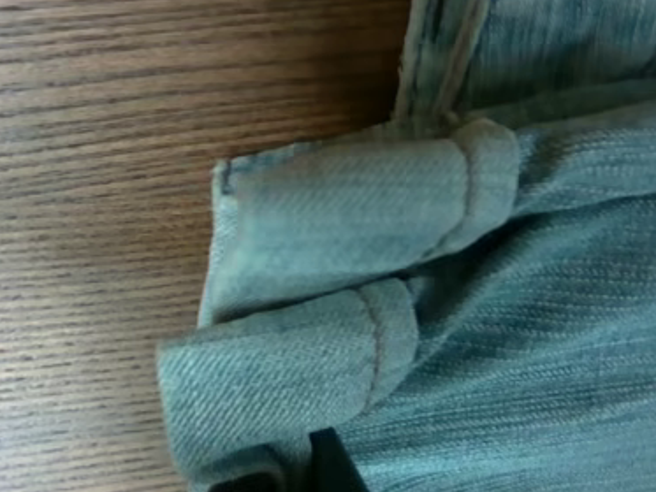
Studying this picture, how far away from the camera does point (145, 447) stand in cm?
12.0

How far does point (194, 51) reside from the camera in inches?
3.73

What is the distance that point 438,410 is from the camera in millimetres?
120

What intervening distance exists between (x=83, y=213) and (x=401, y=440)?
7.8 centimetres

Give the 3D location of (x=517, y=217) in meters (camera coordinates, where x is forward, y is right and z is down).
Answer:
(0.108, 0.035, -0.005)

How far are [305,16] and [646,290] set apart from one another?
0.283 ft

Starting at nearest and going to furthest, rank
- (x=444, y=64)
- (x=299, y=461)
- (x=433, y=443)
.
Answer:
(x=299, y=461), (x=444, y=64), (x=433, y=443)

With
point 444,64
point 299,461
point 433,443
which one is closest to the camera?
point 299,461

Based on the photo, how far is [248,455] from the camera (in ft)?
0.25

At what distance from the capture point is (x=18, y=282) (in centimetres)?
10.0

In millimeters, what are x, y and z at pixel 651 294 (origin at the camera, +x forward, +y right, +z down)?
(120, 66, 10)

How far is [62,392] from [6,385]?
0.01 meters

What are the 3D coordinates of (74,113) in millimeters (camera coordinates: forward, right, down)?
(93, -42, -22)

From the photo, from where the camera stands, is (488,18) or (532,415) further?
(532,415)

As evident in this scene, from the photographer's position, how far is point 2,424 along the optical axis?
10.9 centimetres

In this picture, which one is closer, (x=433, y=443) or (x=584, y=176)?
(x=584, y=176)

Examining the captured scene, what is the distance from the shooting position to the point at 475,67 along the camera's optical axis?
3.92 inches

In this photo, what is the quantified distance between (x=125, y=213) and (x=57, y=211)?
0.01 metres

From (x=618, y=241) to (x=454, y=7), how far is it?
0.06 m

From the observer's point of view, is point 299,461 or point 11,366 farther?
point 11,366

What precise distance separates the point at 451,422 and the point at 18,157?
0.10m

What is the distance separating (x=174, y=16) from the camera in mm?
92

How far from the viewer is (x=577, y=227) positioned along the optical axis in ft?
0.36
